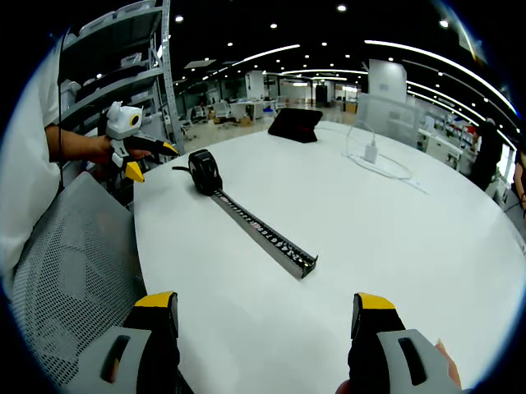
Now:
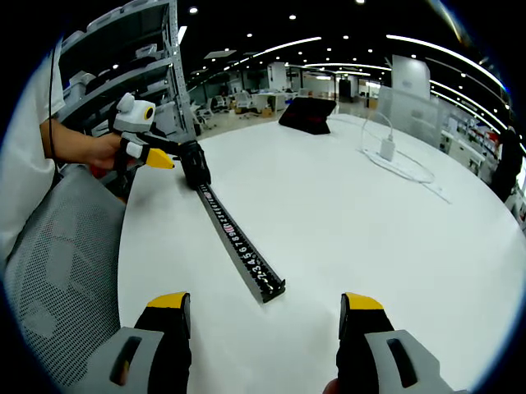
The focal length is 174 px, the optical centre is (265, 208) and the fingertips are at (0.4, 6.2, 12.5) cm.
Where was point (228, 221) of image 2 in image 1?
[252, 219]
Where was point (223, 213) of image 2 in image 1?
[245, 213]
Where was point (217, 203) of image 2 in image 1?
[236, 206]
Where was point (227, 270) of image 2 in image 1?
[259, 265]
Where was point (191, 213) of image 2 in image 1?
[210, 216]
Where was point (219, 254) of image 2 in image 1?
[251, 249]
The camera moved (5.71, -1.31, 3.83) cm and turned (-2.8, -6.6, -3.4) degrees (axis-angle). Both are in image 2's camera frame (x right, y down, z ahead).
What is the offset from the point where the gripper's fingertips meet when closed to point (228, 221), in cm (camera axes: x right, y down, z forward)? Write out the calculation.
In image 1: (252, 219)
Lens distortion: small
Without the rotation = (252, 219) rotated by (2.8, 6.6, 3.4) degrees = (272, 210)
Parallax in x = 272 - 228 = 44 px
Pixels from centre = 272 - 265 = 7 px
Depth = (focal length * move right - pixels from centre * move ahead) / parallax = (174 * 5.71 - 7 * 3.83) / 44 = (993.54 - 26.81) / 44 = 966.73 / 44 = 22.0 cm
Right of the camera = (x - centre x) * depth / focal length = (228 - 265) * 22.0 / 174 = -4.7 cm
Down from the camera = (y - centre y) * depth / focal length = (221 - 208) * 22.0 / 174 = 1.6 cm
From the fingertips = (right, down, depth) - fingertips = (-4.7, 1.6, 22.0) - (0.4, 6.2, 12.5) = (-5.1, -4.6, 9.5) cm
Is that point where the fingertips would close? no
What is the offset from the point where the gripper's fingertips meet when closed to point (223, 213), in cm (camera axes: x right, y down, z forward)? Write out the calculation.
In image 1: (245, 213)
Lens distortion: small
Without the rotation = (245, 213) rotated by (2.8, 6.6, 3.4) degrees = (265, 204)
Parallax in x = 265 - 223 = 42 px
Pixels from centre = 265 - 265 = 0 px
Depth = (focal length * move right - pixels from centre * move ahead) / parallax = (174 * 5.71 - 0 * 3.83) / 42 = (993.54 - 0) / 42 = 993.54 / 42 = 23.7 cm
Right of the camera = (x - centre x) * depth / focal length = (223 - 265) * 23.7 / 174 = -5.7 cm
Down from the camera = (y - centre y) * depth / focal length = (213 - 208) * 23.7 / 174 = 0.7 cm
From the fingertips = (right, down, depth) - fingertips = (-5.7, 0.7, 23.7) - (0.4, 6.2, 12.5) = (-6.1, -5.5, 11.2) cm
Is that point where the fingertips would close? no
